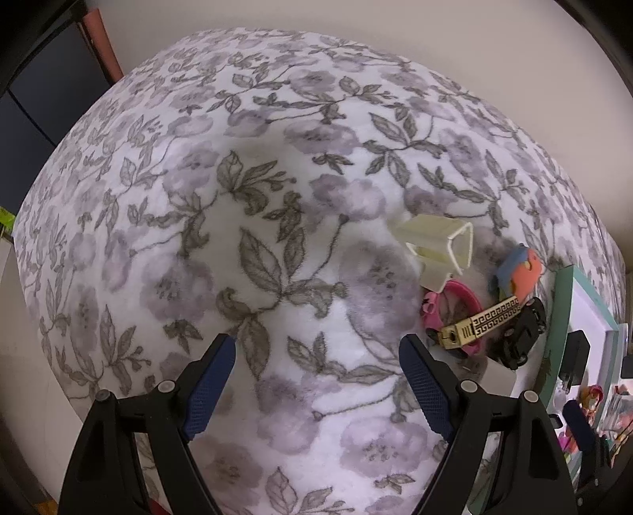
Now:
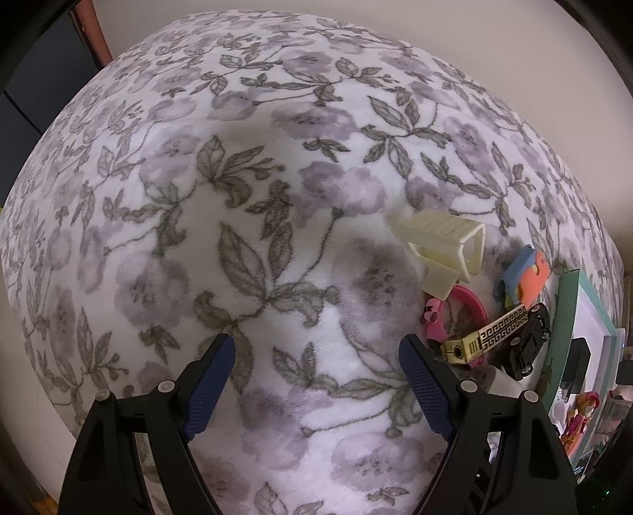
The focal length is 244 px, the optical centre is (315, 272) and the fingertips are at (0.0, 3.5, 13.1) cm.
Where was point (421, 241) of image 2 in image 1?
[416, 240]
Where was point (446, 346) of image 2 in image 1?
[442, 333]
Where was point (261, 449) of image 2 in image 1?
[274, 433]
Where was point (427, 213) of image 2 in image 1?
[422, 217]
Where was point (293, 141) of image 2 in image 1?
[303, 156]
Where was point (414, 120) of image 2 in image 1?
[411, 133]
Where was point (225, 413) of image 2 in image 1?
[241, 399]
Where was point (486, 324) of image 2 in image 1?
[478, 312]
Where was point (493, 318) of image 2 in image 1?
[485, 308]
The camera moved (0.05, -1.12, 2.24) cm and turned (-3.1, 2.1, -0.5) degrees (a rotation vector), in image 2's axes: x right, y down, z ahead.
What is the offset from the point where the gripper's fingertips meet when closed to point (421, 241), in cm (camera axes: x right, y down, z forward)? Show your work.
In image 1: (416, 240)
Lens distortion: too large to triangulate
Depth by eye ≈ 13.9 cm
Right of the camera ≈ 6.5 cm
Down from the camera ≈ -1.9 cm
From the fingertips = (right, down, depth) - fingertips = (6.5, -1.9, 13.9) - (0.0, 3.5, 13.1) = (6.5, -5.4, 0.8) cm
Between the fingers? no
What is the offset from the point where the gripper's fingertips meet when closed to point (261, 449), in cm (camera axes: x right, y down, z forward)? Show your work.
In image 1: (274, 433)
Lens distortion: too large to triangulate
Depth by eye ≈ 13.1 cm
Right of the camera ≈ -3.7 cm
Down from the camera ≈ 12.0 cm
From the fingertips = (right, down, depth) - fingertips = (-3.7, 12.0, 13.1) - (0.0, 3.5, 13.1) = (-3.7, 8.5, 0.0) cm
Between the fingers? no
